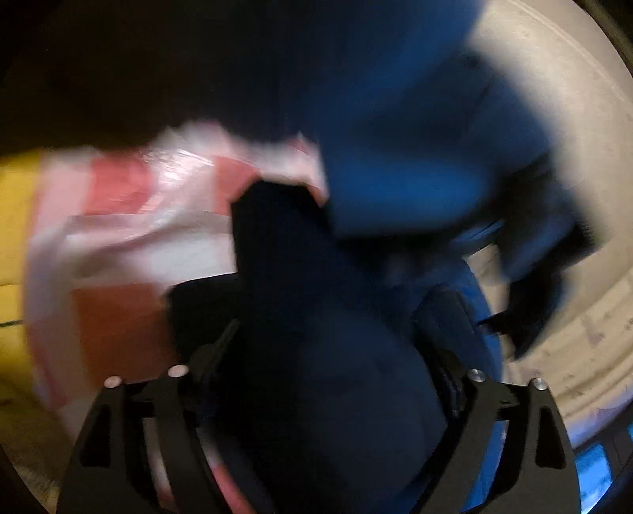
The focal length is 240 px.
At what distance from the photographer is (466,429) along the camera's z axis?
0.046m

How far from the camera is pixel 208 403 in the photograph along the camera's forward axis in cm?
6.6

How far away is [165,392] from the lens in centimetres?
5.9

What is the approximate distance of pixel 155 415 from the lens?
0.161ft

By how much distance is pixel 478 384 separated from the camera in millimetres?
62

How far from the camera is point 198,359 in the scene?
8.1 cm

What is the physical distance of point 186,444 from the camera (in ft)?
0.137

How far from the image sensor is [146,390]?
0.190 feet
